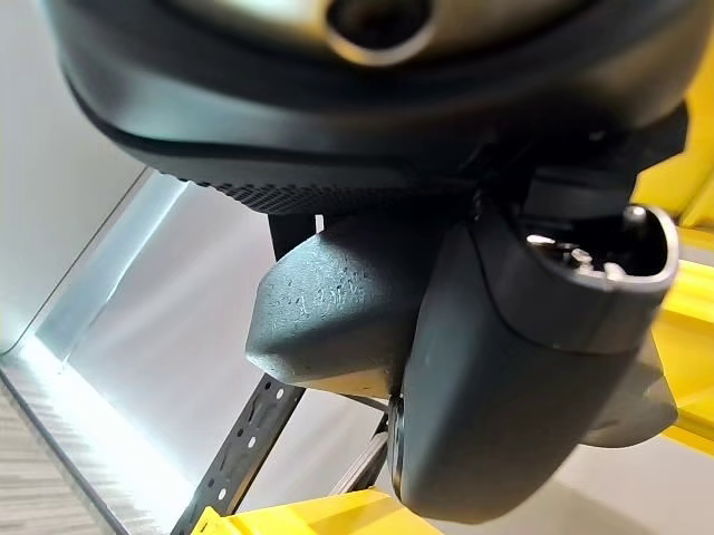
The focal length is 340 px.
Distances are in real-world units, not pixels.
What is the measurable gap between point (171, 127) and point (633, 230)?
0.252ft

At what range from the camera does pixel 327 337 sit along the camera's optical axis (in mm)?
88

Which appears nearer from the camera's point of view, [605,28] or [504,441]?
[605,28]

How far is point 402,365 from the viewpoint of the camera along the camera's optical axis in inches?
3.48

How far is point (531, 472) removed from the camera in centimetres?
6.9

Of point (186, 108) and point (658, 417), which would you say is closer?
point (186, 108)

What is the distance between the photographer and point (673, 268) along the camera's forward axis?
5.1 cm

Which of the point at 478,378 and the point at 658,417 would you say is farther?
the point at 658,417

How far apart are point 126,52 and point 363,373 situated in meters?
0.08

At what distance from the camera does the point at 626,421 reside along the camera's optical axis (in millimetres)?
93

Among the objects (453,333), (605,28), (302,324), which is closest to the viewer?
(605,28)

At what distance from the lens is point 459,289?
0.06 metres

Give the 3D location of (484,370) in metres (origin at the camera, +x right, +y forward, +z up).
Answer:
(0.020, 0.060, -0.016)

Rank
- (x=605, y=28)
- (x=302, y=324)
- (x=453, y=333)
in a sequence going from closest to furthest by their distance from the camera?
(x=605, y=28) < (x=453, y=333) < (x=302, y=324)

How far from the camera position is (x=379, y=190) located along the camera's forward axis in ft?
0.20

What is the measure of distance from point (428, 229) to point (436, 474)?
0.181ft

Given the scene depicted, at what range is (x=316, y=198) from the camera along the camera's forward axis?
7.5cm

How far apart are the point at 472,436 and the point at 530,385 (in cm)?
1.8

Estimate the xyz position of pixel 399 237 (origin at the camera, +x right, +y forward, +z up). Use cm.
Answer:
(0.7, 7.9, 1.0)

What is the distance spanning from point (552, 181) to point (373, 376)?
0.213 feet

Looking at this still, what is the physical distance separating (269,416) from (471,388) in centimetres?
44.0

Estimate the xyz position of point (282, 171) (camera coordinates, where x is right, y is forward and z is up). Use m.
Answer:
(-0.015, 0.058, 0.019)

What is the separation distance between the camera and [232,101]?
0.05 metres
